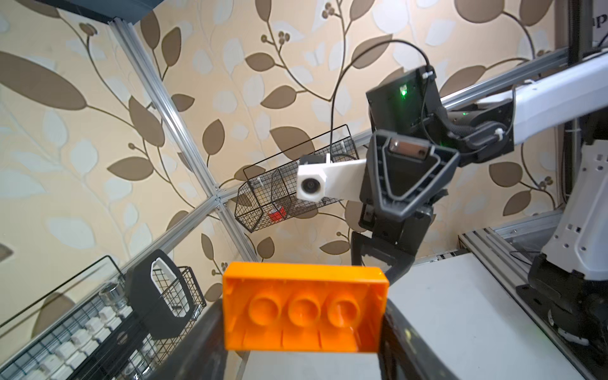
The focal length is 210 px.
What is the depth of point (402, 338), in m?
0.07
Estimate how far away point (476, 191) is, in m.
0.63
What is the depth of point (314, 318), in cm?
7.7
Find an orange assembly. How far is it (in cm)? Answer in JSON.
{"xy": [292, 306], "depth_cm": 7.6}
